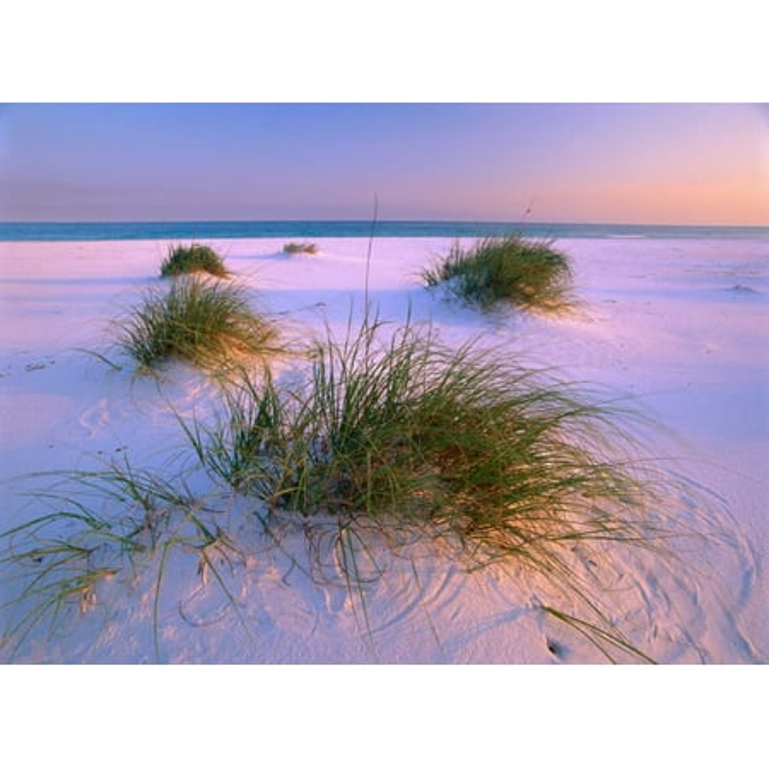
### Measure longest side of the beach grass clump at (x=433, y=446). I need it in m. A rough figure will do.
1.3

